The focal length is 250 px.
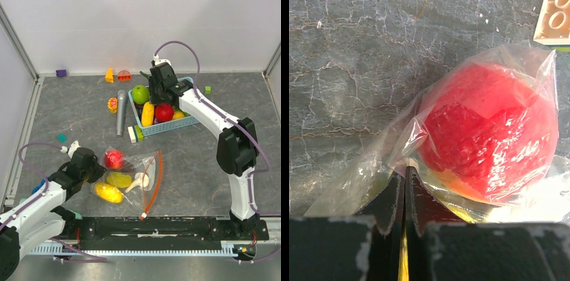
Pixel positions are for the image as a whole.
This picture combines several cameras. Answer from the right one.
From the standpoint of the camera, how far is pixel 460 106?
12.6cm

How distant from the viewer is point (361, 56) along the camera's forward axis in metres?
0.144

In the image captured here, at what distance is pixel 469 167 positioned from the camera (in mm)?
126

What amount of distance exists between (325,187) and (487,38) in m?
0.159

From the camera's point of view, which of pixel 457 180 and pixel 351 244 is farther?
pixel 457 180

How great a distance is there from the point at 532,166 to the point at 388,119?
0.090 metres

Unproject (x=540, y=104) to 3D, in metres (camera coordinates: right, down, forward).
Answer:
(0.055, -0.018, 0.130)

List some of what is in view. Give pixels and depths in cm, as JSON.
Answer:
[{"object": "red fruit", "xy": [487, 135], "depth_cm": 12.3}]

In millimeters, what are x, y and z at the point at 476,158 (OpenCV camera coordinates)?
(22, 9, 125)

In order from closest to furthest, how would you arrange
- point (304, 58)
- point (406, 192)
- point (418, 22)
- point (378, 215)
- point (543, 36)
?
point (378, 215)
point (406, 192)
point (304, 58)
point (418, 22)
point (543, 36)

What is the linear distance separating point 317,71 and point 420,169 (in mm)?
78

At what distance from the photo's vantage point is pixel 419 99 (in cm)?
17.6

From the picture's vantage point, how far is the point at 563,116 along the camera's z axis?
298mm

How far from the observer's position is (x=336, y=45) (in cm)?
13.4

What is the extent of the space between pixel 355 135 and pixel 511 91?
9.3 centimetres

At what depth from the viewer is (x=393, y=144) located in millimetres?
167

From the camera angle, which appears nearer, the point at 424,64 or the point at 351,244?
the point at 351,244

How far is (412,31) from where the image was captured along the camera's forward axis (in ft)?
0.520
